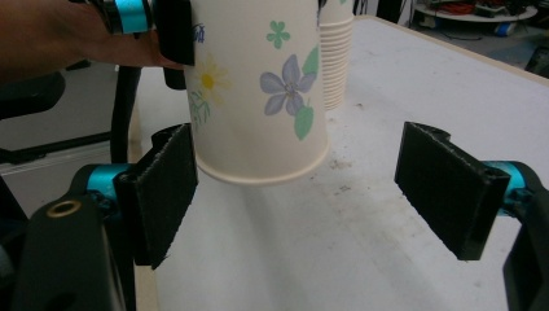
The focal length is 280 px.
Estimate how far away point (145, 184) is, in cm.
7.2
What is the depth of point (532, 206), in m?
0.069
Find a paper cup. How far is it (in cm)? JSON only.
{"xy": [254, 77], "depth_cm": 10.4}
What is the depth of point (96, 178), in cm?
8.1
